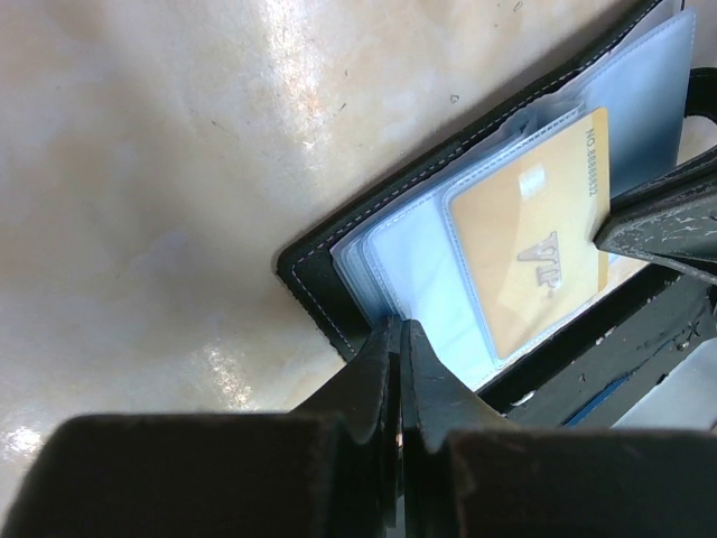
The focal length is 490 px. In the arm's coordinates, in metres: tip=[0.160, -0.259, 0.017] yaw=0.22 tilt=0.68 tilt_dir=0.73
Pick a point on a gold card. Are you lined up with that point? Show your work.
Gold card: at (530, 213)
Spot straight below the gripper: (383, 319)
Gap right in the image ≈ 0.044 m
Gap up in the image ≈ 0.032 m
Image right, in the arm's axes = (cos(yaw), sin(yaw)) = (cos(0.22), sin(0.22)) = (0.976, 0.218)
Image up, in the arm's axes = (-sin(yaw), cos(yaw)) = (-0.218, 0.976)
Move = gap right × image right + gap up × image up = 0.044 × (0.976, 0.218) + 0.032 × (-0.218, 0.976) = (0.036, 0.041) m
Goal = tip + move = (0.160, -0.259) + (0.036, 0.041) = (0.196, -0.218) m
Length of the move = √(0.036² + 0.041²) = 0.055 m
Lined up (within 0.02 m)? 0.055 ≥ 0.02, so no
